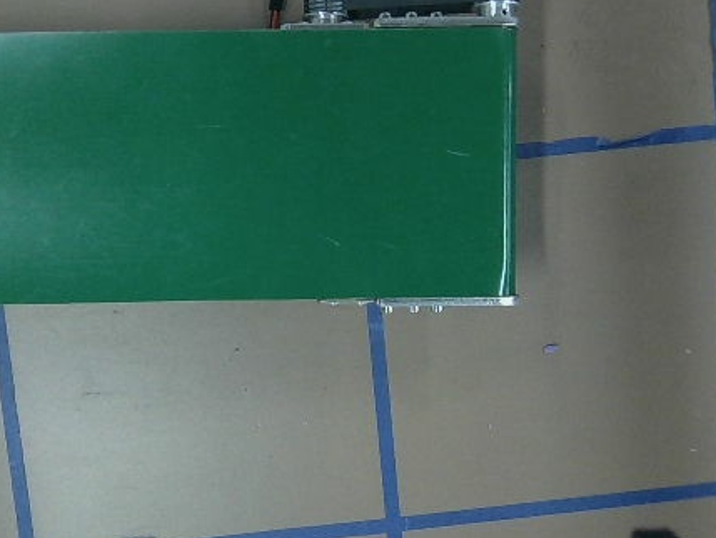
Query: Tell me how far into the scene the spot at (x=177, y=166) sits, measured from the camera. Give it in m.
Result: 0.431 metres
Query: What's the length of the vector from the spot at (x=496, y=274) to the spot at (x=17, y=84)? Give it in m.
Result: 0.289 metres
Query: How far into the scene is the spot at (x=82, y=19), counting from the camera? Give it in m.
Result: 0.483 metres
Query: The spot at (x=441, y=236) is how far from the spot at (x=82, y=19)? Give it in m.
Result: 0.266 metres
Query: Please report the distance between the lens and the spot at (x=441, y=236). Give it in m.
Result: 0.439 metres
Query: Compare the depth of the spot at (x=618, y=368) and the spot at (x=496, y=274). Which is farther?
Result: the spot at (x=618, y=368)
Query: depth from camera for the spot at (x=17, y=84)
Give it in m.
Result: 0.424 metres
